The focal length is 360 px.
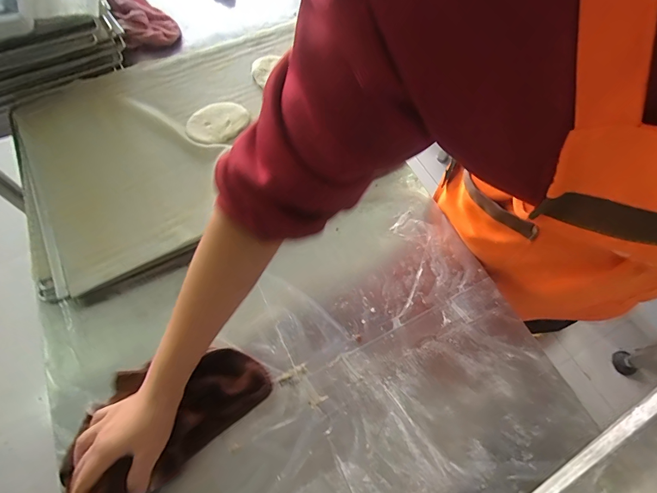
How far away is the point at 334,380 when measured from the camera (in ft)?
1.541

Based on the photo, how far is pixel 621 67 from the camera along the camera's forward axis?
0.154 metres

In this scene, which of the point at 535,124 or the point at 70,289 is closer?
the point at 535,124

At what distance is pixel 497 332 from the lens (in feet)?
1.633

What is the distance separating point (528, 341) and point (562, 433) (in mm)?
111

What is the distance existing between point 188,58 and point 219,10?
1.082 feet

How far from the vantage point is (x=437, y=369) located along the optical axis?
478 mm

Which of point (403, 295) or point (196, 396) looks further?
point (403, 295)

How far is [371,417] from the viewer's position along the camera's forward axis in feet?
1.477

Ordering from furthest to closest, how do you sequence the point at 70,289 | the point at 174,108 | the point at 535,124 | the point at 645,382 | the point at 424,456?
the point at 645,382
the point at 174,108
the point at 70,289
the point at 424,456
the point at 535,124

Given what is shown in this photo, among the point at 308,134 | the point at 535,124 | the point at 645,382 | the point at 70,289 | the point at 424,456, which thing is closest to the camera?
the point at 535,124

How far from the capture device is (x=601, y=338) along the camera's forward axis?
3.929 feet

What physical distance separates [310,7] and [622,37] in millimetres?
142

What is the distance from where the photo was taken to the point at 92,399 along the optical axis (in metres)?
0.446

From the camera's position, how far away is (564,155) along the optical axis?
19.5 centimetres

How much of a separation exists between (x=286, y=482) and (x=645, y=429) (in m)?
0.347

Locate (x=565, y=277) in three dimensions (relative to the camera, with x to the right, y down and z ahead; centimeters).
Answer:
(30.9, 4.1, 47.4)

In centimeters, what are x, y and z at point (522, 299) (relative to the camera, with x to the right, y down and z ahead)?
(31.1, 8.5, 58.5)

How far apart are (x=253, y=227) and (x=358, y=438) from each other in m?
0.300

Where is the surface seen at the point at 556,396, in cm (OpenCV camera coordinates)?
(29.0, 19.1, 46.3)

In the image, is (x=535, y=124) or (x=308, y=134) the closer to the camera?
(x=535, y=124)

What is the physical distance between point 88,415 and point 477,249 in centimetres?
54.1

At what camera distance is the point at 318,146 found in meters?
0.243
